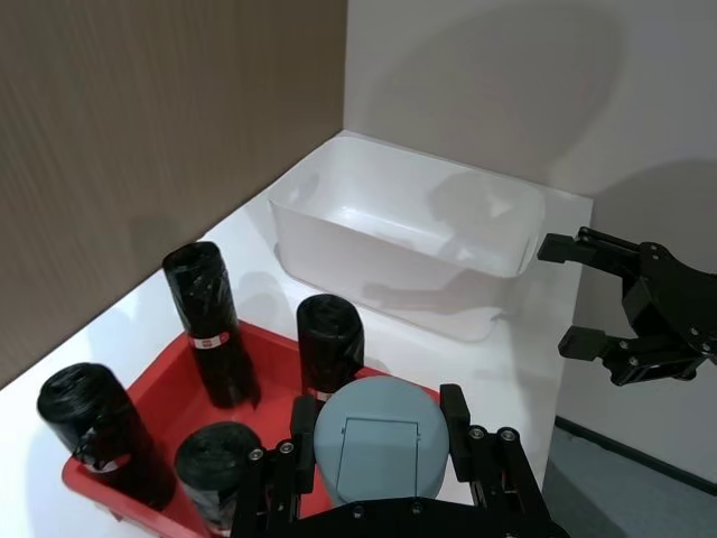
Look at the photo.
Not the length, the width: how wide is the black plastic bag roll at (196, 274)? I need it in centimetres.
4.0
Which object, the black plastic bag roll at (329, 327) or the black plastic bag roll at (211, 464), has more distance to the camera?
black plastic bag roll at (329, 327)
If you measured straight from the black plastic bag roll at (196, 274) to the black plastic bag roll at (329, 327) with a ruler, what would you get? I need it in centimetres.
11.3
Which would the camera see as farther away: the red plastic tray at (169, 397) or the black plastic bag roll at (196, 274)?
red plastic tray
